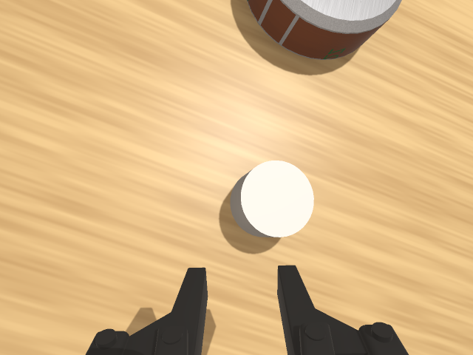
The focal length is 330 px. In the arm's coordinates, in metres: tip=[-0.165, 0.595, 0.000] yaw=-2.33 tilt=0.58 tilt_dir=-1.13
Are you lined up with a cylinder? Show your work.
Cylinder: pixel (272, 200)
Where the gripper would land: (212, 265)
Offset right in the picture ≈ 0.024 m
Offset up in the picture ≈ 0.030 m
Picture right, in the arm's axes = (cos(yaw), sin(yaw)) = (cos(-2.33), sin(-2.33)) = (-0.688, -0.725)
Picture up, in the arm's axes = (-sin(yaw), cos(yaw)) = (0.725, -0.688)
Move = offset right × picture right + offset up × picture up = 0.024 × (-0.688, -0.725) + 0.030 × (0.725, -0.688) = (0.005, -0.038) m
New position = tip + move = (-0.165, 0.595) + (0.005, -0.038) = (-0.160, 0.557) m
Distance to move = √(0.005² + (-0.038)²) = 0.038 m
Lined up (within 0.02 m)? 0.038 ≥ 0.02, so no
